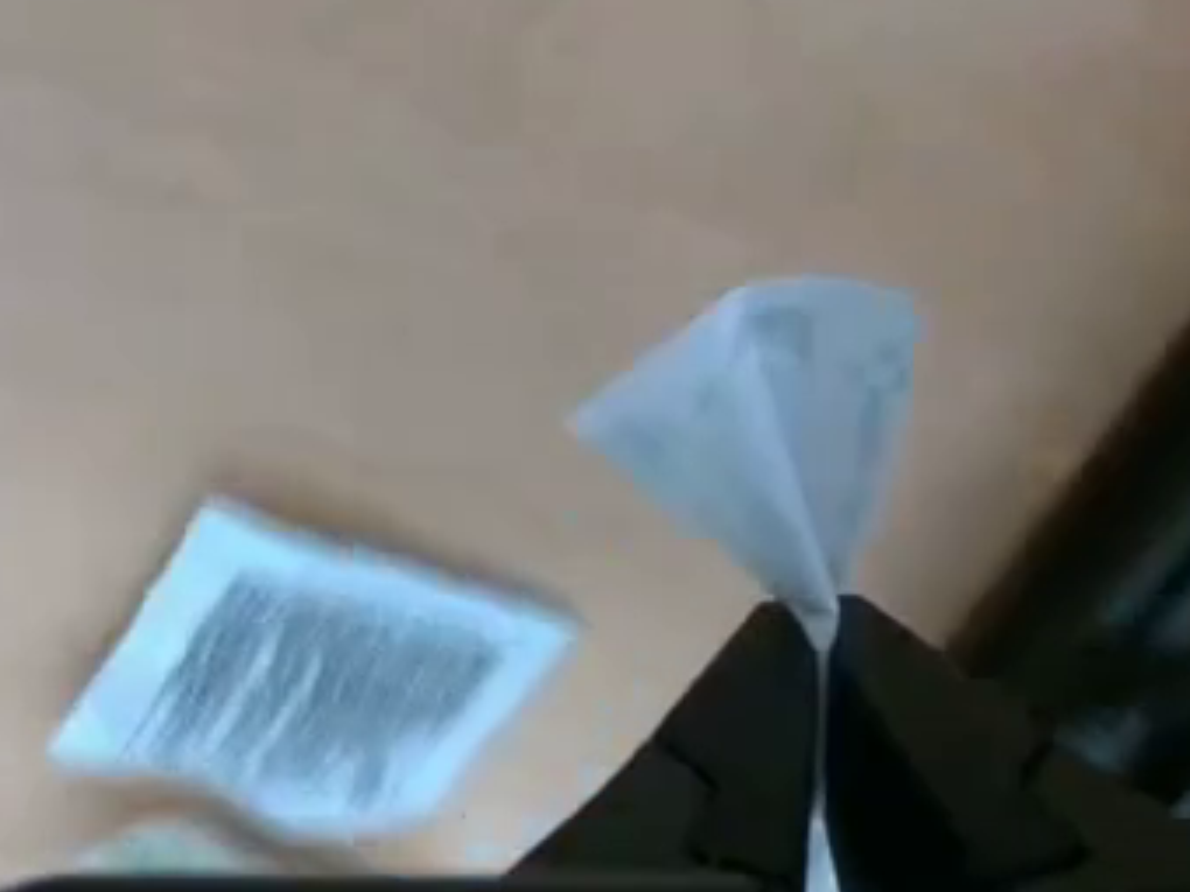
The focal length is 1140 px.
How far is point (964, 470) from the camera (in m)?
0.184
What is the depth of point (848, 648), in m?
0.090
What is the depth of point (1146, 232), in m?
0.166
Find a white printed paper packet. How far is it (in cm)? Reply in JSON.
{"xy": [320, 669], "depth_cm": 17.4}
